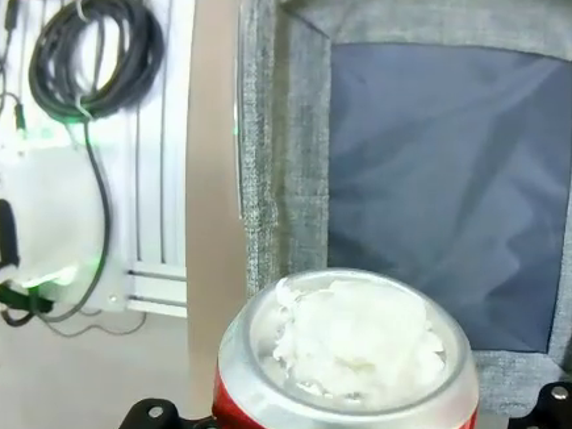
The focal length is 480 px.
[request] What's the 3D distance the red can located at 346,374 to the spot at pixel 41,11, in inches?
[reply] 22.4
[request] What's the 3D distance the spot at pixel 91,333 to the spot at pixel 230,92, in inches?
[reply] 51.8
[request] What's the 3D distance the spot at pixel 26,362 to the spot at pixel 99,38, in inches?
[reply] 57.8
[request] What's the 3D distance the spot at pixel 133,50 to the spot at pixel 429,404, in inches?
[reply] 18.1
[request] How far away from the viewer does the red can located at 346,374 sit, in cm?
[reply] 9.7
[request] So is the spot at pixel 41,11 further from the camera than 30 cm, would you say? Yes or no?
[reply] yes
